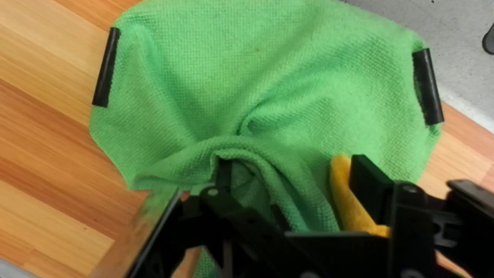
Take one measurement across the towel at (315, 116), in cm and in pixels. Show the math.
Actual size: about 21.4 cm
Edge pixels: (90, 116), (442, 116)
Apparent size = 442 - 90 = 352 px
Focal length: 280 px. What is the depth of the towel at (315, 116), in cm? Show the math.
Depth = focal length * actual size / apparent size = 280 * 21.4 / 352 = 17.0 cm
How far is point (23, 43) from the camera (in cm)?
17.0
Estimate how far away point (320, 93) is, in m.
0.170
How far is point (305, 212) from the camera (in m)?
0.166
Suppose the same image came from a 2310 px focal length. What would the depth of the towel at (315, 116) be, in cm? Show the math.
Depth = focal length * actual size / apparent size = 2310 * 21.4 / 352 = 140.4 cm
